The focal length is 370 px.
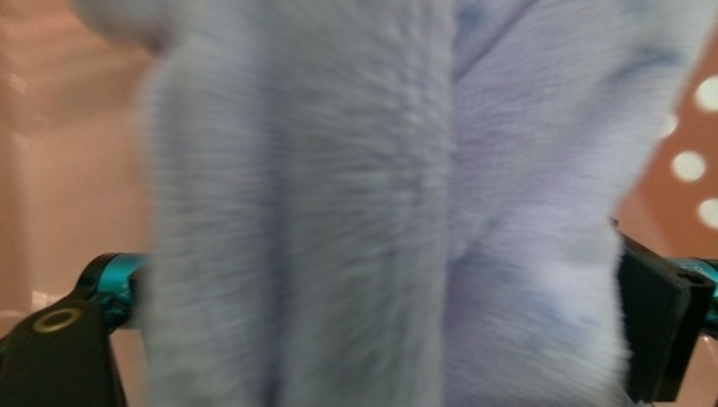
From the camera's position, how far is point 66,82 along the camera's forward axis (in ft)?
0.45

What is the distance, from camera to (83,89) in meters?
0.14

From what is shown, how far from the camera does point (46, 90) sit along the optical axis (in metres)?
0.14

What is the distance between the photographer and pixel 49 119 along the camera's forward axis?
5.29 inches

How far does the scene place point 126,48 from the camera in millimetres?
143

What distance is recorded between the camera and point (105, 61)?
5.54 inches

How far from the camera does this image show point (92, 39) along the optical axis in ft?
0.47

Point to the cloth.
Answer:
(381,221)

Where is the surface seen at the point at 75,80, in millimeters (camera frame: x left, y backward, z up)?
(108, -138, 47)

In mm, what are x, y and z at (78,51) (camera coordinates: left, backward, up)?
(109, -141, 59)

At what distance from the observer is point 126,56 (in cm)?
14.3
